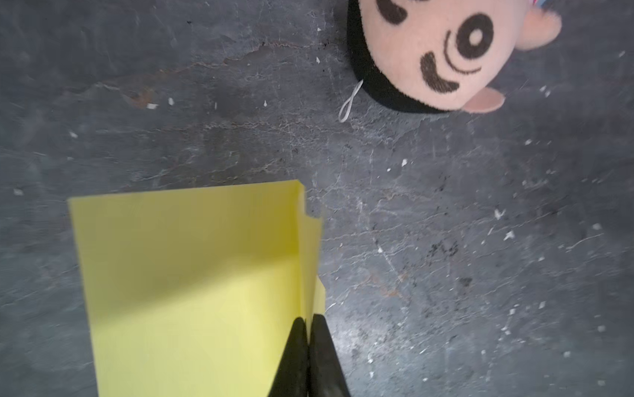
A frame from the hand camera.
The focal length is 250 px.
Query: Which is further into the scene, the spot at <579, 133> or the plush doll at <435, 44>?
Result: The spot at <579, 133>.
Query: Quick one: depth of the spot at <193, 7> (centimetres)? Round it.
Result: Around 19 centimeters.
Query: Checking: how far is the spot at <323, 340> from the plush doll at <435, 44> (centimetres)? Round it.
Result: Around 16 centimeters.
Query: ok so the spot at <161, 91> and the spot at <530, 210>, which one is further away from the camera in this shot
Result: The spot at <530, 210>.
